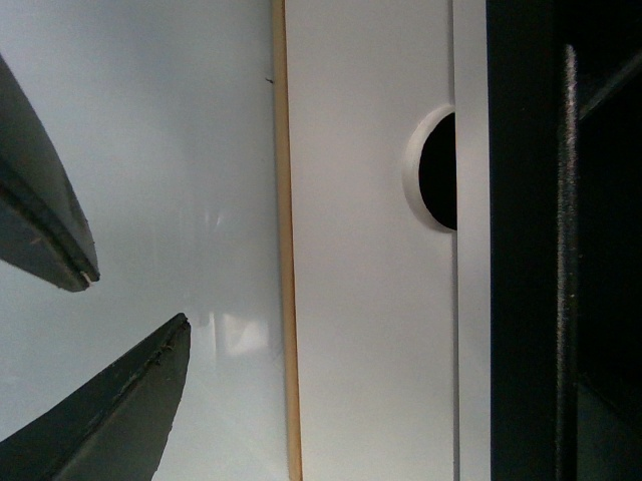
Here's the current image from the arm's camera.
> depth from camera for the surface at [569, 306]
6.8 cm
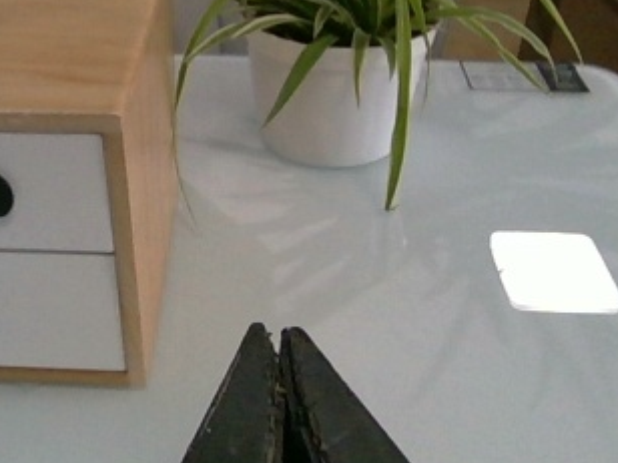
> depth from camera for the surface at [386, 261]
67.3 cm
